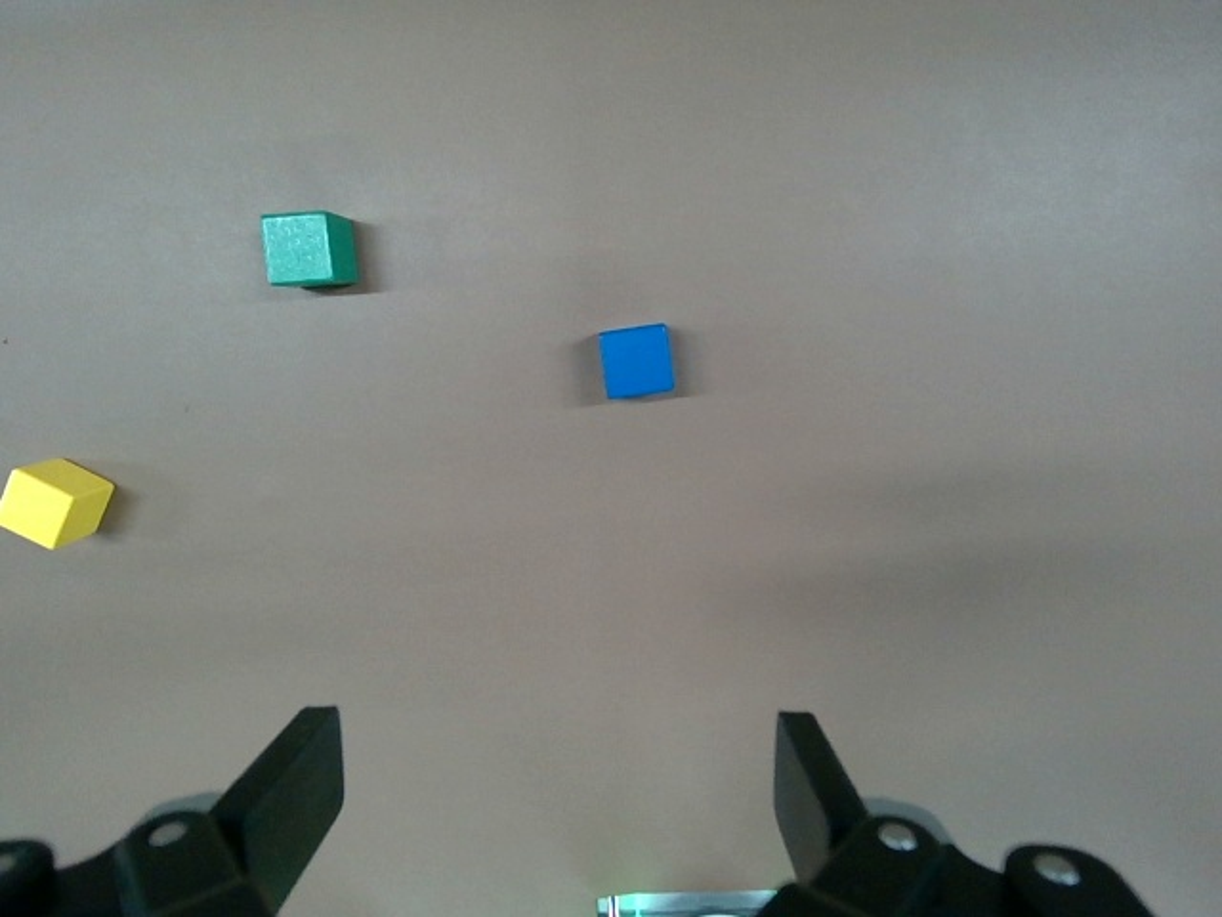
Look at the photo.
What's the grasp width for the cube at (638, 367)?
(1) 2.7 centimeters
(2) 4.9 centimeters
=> 2
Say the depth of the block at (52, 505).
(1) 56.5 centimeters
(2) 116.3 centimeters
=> 1
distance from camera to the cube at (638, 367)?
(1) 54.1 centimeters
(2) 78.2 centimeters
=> 1
